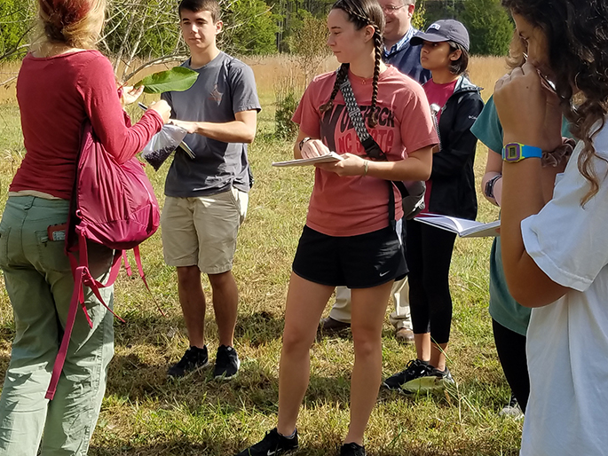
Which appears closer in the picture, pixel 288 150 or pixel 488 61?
pixel 288 150

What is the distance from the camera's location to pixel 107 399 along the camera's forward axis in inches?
181

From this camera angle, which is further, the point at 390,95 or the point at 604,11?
the point at 390,95

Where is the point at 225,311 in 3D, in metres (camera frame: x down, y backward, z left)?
(0.47, -4.94, 0.44)

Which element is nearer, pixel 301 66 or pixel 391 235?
pixel 391 235

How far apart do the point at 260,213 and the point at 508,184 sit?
7536 millimetres

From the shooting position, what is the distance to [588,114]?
159cm

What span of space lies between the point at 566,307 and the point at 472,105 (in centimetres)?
331

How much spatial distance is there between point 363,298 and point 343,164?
0.59 meters

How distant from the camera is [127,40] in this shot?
8.76 meters

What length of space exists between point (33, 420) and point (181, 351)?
1.99 meters

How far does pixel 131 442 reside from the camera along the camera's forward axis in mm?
4183

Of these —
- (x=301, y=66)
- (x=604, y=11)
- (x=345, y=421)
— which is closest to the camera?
(x=604, y=11)

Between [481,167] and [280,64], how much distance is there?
6.97 metres

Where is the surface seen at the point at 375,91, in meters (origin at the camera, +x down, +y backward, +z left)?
(-0.58, -3.75, -0.30)

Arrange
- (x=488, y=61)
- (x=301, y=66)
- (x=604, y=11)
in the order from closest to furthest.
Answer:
(x=604, y=11) < (x=301, y=66) < (x=488, y=61)

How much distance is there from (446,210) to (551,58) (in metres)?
3.23

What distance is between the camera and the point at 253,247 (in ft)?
25.2

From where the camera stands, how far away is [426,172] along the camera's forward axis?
370cm

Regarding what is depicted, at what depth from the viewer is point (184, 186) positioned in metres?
4.96

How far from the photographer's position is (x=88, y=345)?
11.5 ft

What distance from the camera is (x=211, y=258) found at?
16.0 feet

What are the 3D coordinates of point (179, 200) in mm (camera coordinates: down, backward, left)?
(-152, -4958, 692)
